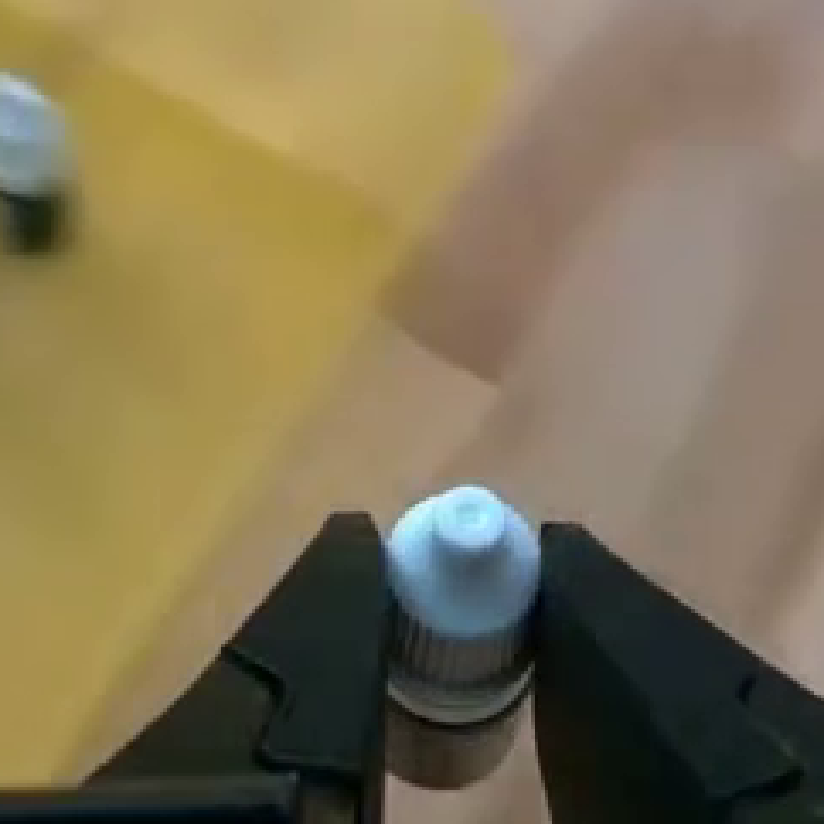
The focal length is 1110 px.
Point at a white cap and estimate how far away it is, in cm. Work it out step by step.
Location: (18, 127)
Endpoints: (17, 80), (17, 195)
Span in the image = 195 − 80 = 115 px
Physical span ≈ 2.4 cm
Depth = focal length × physical span ÷ span in the image = 1110 × 2.4 ÷ 115 = 23.2 cm
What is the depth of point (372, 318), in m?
0.267
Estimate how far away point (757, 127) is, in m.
0.317
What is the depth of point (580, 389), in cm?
26.8
